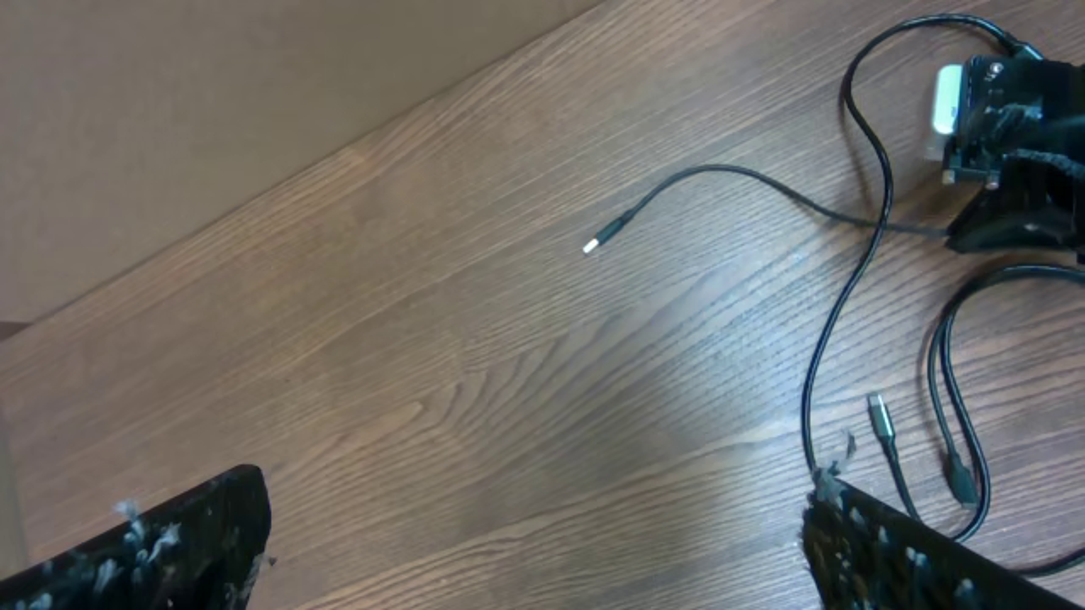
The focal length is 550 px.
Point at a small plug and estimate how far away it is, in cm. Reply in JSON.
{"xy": [962, 483], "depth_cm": 36.7}
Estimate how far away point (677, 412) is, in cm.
42.1
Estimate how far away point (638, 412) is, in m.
0.428
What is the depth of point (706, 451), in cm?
41.2
